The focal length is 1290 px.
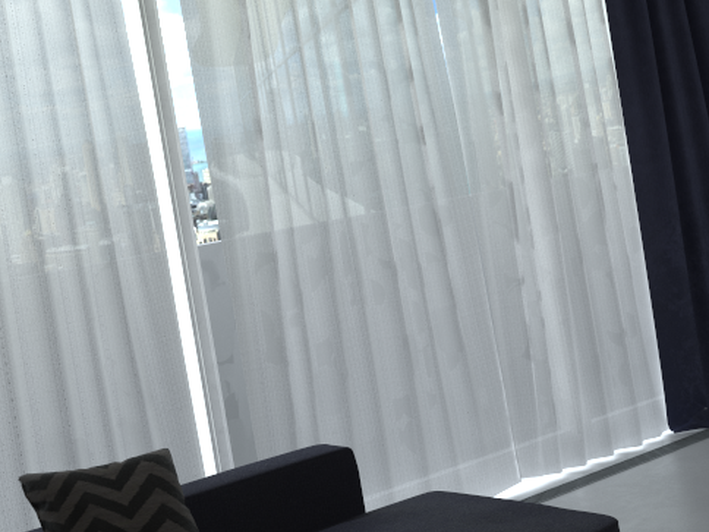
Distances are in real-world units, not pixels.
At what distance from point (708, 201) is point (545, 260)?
3.33 feet

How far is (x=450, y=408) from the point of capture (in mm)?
4958

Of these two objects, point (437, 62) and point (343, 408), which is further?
point (437, 62)

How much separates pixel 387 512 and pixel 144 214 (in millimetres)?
1287

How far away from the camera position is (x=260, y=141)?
14.6 ft

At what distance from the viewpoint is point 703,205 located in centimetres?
579

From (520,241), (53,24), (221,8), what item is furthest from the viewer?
(520,241)

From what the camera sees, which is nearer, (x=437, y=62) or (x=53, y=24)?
(x=53, y=24)

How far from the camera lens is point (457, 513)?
3.68 metres

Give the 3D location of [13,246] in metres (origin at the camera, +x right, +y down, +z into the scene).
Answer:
(-1.06, -0.06, 4.09)

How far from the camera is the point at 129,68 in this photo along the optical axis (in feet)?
14.1

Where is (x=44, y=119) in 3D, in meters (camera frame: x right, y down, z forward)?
(-0.99, -0.47, 4.15)

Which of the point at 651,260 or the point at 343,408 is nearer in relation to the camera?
the point at 343,408

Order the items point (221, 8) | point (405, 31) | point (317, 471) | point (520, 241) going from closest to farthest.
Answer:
point (317, 471)
point (221, 8)
point (405, 31)
point (520, 241)

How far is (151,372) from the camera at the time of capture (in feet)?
14.2

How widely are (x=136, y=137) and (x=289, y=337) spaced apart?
0.88m

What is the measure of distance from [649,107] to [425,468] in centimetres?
194

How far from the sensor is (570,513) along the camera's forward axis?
355 cm

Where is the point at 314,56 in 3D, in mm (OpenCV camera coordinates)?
(-147, -763, 4674)

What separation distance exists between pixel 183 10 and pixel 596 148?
199 centimetres

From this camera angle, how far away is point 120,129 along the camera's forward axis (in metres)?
4.30

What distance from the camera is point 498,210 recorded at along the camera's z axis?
201 inches

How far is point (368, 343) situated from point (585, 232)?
123 cm
